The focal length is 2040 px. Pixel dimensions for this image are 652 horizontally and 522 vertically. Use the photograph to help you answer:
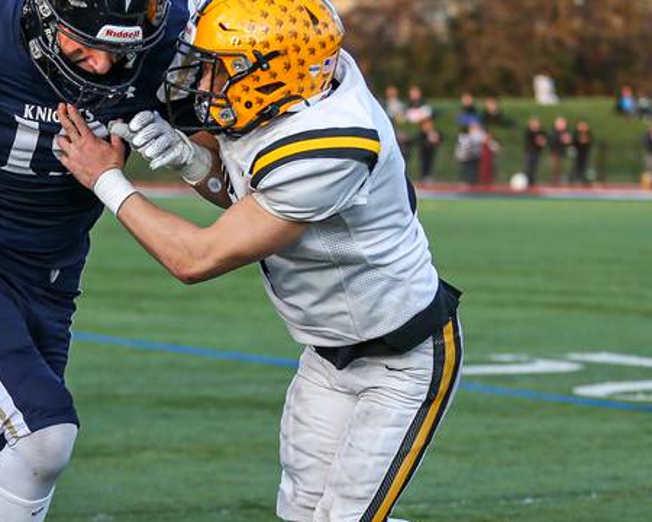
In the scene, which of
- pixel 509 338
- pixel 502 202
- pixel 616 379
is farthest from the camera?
pixel 502 202

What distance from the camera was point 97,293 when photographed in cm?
1473

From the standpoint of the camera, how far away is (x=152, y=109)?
4.62m

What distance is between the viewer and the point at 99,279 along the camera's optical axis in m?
16.0

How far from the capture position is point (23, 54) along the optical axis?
4.49 meters

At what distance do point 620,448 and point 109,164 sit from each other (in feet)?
13.2

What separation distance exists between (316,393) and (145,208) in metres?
0.61

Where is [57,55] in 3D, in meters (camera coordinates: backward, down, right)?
(-4.33, -0.44, -0.57)

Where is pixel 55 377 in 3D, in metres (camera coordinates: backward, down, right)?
(-4.51, 0.26, -0.60)

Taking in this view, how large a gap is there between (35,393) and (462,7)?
167ft

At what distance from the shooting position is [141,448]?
788 cm

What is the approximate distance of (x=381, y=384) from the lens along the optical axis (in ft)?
14.9

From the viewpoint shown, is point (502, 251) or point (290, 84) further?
point (502, 251)

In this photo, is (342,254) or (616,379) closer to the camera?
(342,254)

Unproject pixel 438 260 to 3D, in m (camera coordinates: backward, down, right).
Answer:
(-18.39, -0.01, 1.01)

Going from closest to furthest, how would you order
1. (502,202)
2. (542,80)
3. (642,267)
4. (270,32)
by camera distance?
(270,32) → (642,267) → (502,202) → (542,80)

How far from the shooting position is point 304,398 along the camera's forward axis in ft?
15.2

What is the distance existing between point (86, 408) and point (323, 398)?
4.55 m

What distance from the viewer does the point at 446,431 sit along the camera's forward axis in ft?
27.4

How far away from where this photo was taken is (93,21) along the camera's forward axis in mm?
4229

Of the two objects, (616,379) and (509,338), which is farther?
(509,338)

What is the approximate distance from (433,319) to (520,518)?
2.13 m

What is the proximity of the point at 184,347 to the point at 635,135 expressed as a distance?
111ft
